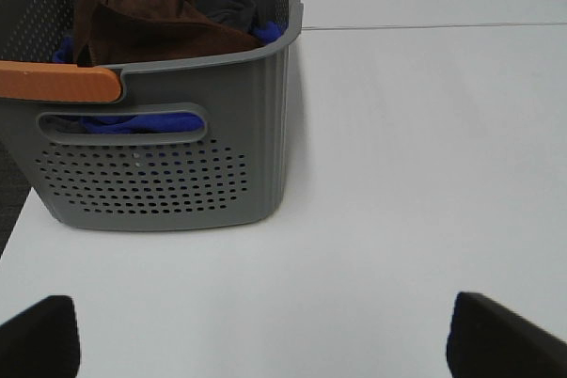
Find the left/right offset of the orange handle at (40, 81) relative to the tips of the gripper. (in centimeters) Roughly 14.2 cm left for the orange handle at (40, 81).
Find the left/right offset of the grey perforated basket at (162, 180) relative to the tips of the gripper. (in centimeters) Roughly 8.2 cm left for the grey perforated basket at (162, 180).
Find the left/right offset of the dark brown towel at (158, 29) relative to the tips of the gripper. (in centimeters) Roughly 10.1 cm left for the dark brown towel at (158, 29).
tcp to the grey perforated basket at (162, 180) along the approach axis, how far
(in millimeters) 273 mm in the pointing direction.
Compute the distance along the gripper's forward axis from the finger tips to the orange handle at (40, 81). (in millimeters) The orange handle at (40, 81): 212 mm.
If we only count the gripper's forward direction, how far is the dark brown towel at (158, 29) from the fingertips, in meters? The dark brown towel at (158, 29) is 0.404 m ahead.
